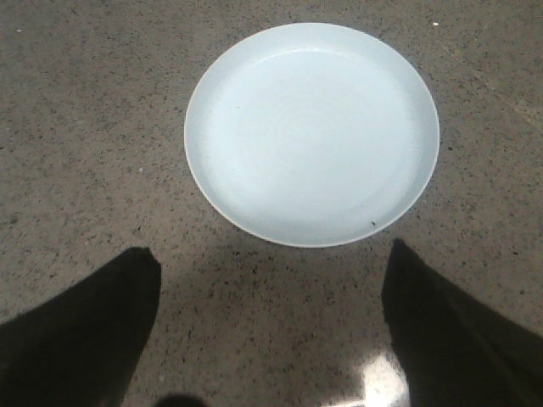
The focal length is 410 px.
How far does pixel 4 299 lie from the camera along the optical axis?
288 millimetres

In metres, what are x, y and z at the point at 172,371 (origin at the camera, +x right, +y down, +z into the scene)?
(-0.063, 0.119, 0.266)

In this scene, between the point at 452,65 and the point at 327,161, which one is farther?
the point at 452,65

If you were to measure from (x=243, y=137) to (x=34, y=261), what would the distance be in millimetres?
173

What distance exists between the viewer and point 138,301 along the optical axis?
98 millimetres

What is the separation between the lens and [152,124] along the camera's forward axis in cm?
33.3

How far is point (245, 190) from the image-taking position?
0.30 meters

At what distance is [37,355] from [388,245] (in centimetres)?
25.2

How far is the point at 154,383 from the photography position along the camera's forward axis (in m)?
0.26

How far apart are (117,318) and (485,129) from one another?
307mm

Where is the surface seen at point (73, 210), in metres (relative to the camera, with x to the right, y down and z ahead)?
(-0.147, 0.019, 0.309)

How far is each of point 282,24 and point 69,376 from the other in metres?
0.34

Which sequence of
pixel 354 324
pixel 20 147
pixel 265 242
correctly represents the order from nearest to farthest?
pixel 354 324, pixel 265 242, pixel 20 147

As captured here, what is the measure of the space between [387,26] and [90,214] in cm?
28.3

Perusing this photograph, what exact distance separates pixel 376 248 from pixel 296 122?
112 mm

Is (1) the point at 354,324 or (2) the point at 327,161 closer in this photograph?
(1) the point at 354,324

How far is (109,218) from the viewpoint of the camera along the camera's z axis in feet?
1.00

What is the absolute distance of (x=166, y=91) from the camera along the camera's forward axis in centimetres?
34.3

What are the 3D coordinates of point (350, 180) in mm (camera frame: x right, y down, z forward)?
(57, -3, 303)

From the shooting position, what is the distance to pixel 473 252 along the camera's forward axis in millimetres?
284

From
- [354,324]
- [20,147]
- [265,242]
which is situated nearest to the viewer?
[354,324]

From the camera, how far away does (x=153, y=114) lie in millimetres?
336

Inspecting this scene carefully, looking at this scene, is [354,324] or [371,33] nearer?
[354,324]
